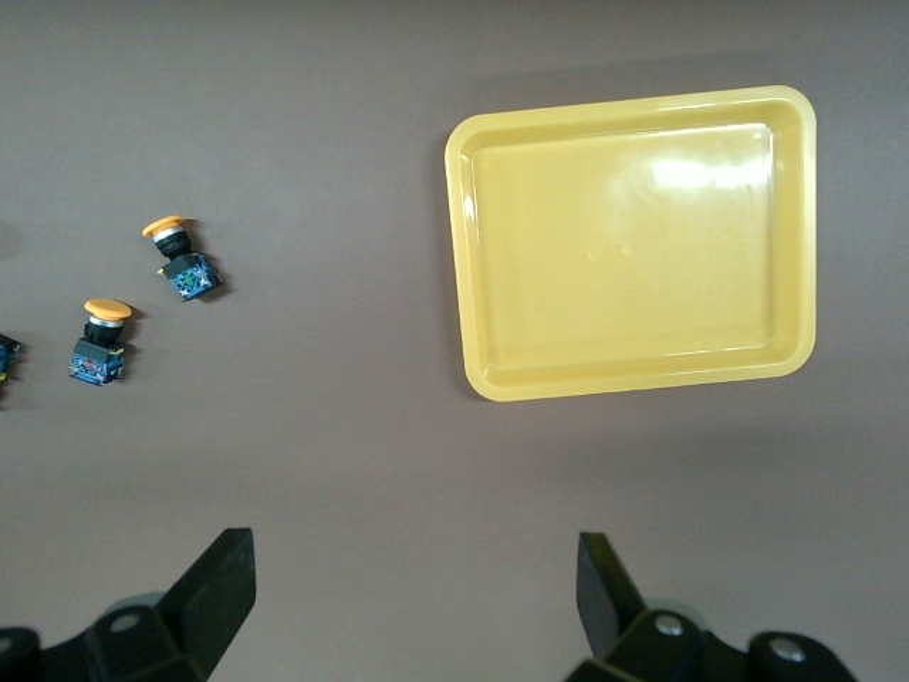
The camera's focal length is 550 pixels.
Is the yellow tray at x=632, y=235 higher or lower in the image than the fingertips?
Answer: The yellow tray at x=632, y=235 is higher in the image.
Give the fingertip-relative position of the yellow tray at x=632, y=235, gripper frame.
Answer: The fingertips need to go 0.184 meters right, 0.121 meters up and 0.382 meters forward.
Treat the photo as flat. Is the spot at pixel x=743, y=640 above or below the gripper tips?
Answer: In the photo, the spot at pixel x=743, y=640 is below the gripper tips.
